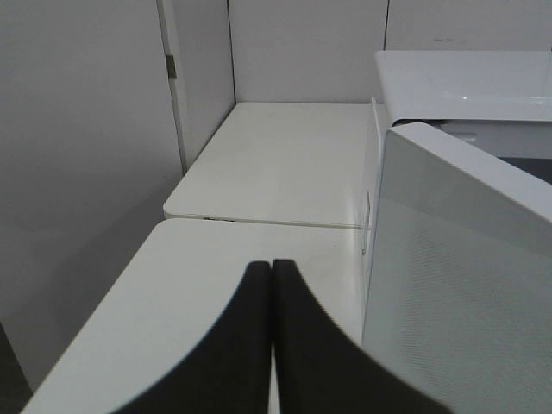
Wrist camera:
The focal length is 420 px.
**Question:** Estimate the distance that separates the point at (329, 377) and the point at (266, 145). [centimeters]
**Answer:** 80.9

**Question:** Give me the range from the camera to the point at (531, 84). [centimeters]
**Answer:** 36.6

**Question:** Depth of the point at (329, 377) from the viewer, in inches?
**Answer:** 2.6

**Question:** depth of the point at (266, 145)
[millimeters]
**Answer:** 867

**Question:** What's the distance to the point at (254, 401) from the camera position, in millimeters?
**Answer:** 60

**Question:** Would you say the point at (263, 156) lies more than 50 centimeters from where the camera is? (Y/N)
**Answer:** Y

